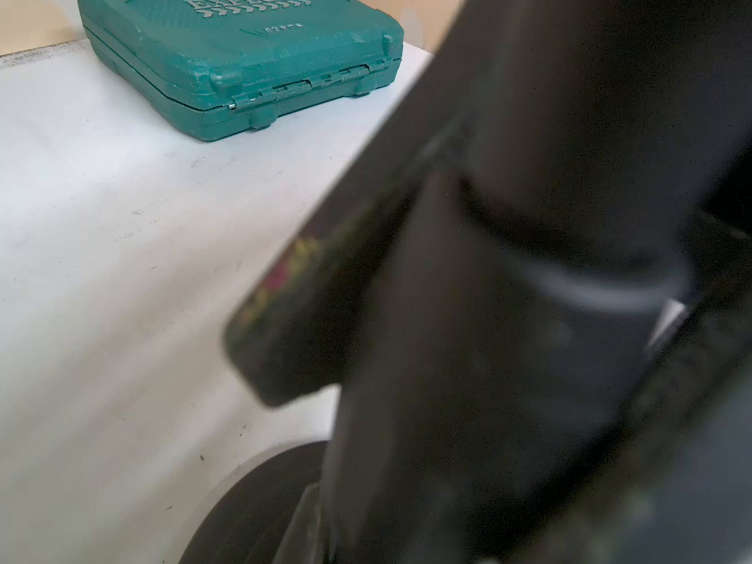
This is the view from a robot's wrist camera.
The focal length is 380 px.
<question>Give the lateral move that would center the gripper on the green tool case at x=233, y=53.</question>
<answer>Left: 9.8 centimeters</answer>
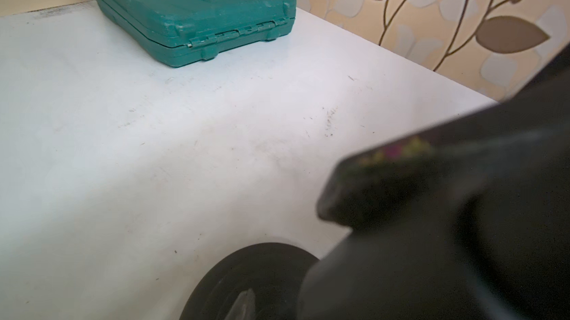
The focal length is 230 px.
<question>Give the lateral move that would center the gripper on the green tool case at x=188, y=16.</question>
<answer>Left: 11.9 centimeters</answer>
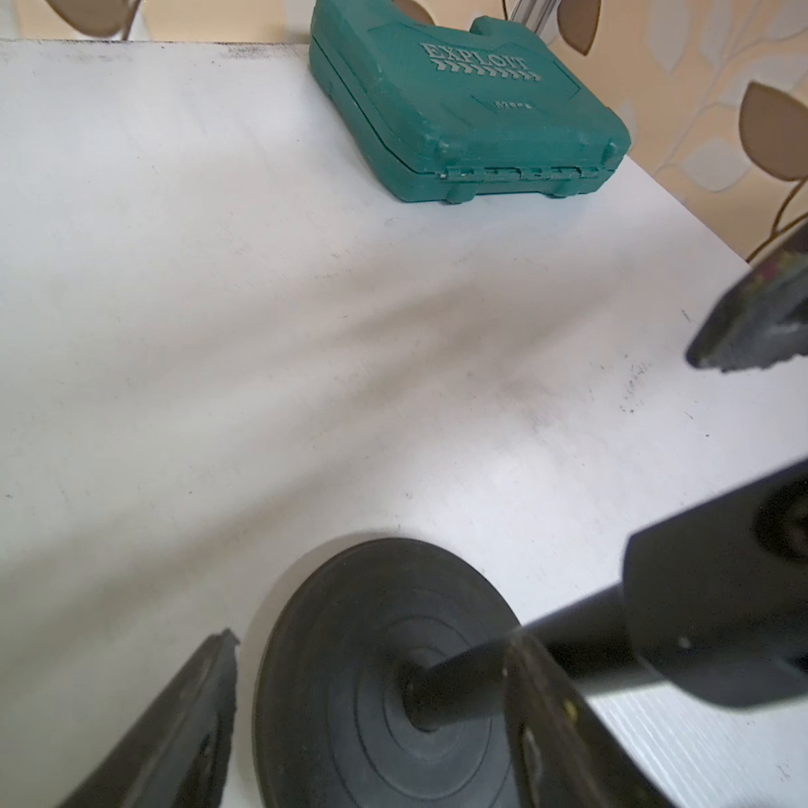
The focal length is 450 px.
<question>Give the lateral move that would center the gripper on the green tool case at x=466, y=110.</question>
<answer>Right: 6.7 centimeters</answer>
